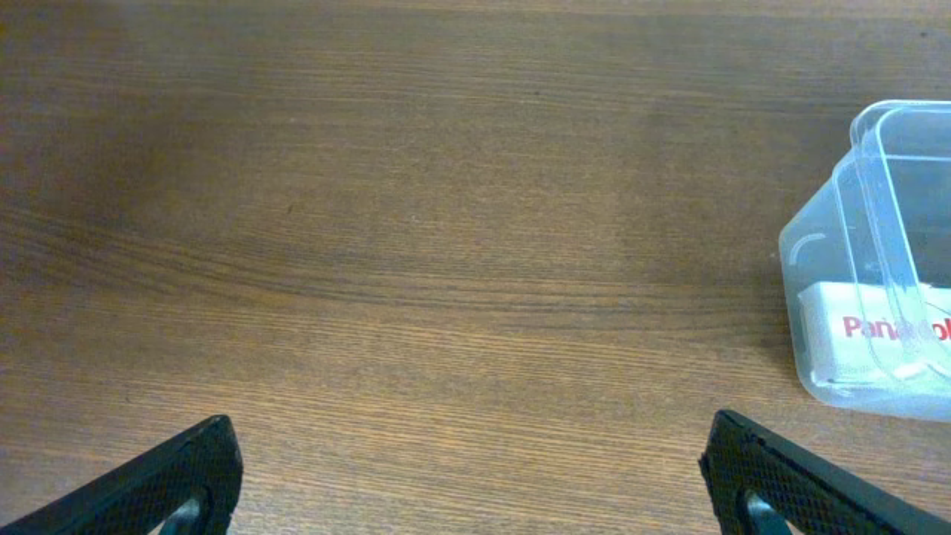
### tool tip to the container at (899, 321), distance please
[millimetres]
196 mm

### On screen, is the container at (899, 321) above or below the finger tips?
above

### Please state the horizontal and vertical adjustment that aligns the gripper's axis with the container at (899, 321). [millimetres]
170 mm right; 31 mm down

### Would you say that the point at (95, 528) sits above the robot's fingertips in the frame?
no

